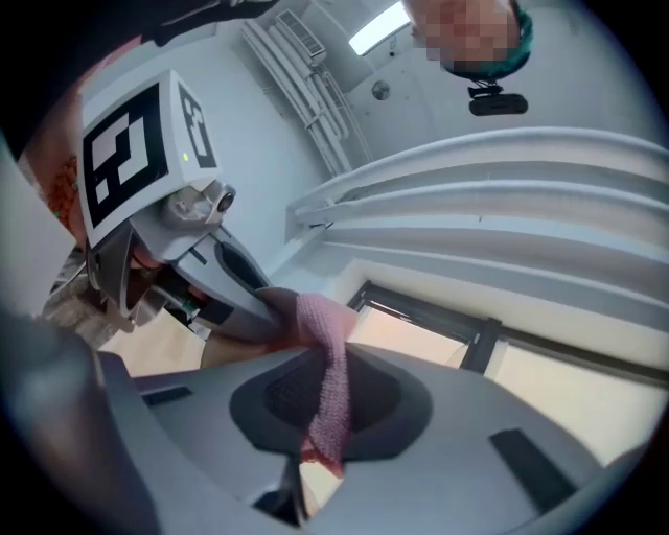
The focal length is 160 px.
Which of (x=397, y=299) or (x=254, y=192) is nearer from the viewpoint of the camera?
(x=397, y=299)

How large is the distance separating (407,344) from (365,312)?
1.301 ft

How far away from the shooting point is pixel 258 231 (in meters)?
1.71

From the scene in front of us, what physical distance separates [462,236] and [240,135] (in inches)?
89.75

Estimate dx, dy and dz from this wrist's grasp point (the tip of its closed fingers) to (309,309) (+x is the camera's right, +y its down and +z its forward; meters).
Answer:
(-0.011, -0.019, 0.010)

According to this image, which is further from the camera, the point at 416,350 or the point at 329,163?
the point at 329,163

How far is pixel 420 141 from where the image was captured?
134.0 cm

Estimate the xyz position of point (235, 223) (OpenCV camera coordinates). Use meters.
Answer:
(-1.072, -0.467, 1.546)

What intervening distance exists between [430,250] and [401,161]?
1.686 ft

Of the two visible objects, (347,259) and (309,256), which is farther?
(309,256)

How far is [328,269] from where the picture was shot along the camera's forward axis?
1.28m

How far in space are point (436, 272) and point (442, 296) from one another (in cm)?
16.6

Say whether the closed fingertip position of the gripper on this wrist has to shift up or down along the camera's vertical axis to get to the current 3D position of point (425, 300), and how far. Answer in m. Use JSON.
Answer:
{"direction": "down", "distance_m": 0.169}

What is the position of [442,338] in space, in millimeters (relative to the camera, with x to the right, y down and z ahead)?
(596, 396, 710)

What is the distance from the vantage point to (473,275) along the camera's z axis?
56.8 centimetres

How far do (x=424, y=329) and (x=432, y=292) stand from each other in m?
0.23

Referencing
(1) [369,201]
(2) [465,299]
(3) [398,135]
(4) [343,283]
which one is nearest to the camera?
(2) [465,299]

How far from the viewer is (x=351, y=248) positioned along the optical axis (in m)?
1.35

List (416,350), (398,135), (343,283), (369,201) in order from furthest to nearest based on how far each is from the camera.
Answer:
(398,135) → (343,283) → (369,201) → (416,350)

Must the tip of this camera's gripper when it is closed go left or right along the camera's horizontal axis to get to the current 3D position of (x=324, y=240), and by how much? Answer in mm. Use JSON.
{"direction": "left", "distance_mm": 90}

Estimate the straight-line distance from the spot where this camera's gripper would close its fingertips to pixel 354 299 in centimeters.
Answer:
114.9

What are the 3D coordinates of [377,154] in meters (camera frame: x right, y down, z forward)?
(0.595, -1.477, 1.791)

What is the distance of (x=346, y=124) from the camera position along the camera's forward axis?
1.61 metres

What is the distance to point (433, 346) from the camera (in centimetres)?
71.9

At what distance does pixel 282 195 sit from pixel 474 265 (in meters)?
1.95

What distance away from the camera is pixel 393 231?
3.345 ft

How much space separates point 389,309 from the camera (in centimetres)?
101.1
